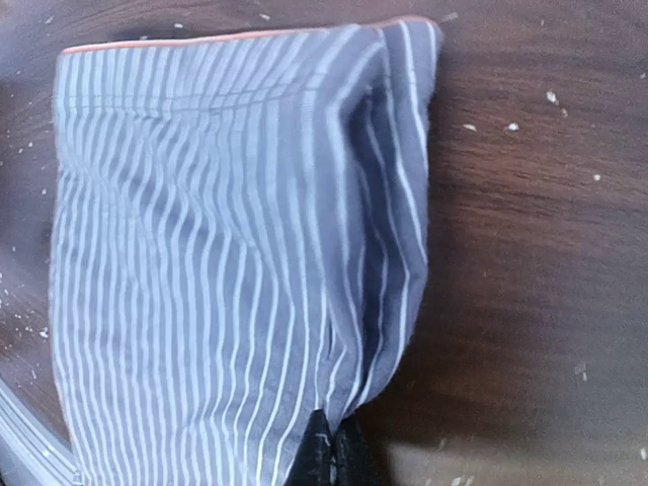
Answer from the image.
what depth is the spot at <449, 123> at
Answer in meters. 0.088 m
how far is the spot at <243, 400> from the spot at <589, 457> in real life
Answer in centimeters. 13.2 cm
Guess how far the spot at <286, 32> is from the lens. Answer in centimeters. 9.8 cm
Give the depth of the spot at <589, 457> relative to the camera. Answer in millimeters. 82 mm
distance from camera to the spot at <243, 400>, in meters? 0.117 m
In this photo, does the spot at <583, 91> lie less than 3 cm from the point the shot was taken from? no
